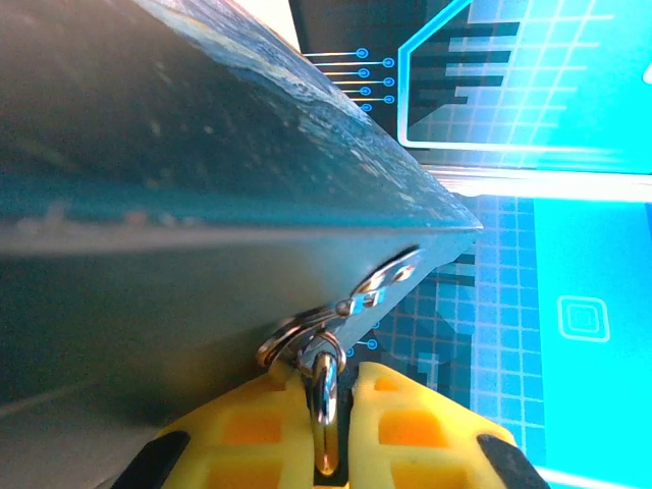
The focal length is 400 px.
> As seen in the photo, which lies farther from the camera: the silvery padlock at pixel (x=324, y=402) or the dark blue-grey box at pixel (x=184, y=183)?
the silvery padlock
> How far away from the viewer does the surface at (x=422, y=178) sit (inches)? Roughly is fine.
about 5 in
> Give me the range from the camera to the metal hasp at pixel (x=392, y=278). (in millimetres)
about 105 mm
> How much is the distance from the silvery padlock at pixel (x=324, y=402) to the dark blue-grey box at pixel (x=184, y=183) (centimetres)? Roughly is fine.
about 5 cm
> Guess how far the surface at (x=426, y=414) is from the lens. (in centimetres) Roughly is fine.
about 7 cm
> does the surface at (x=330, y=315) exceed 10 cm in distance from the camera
nope
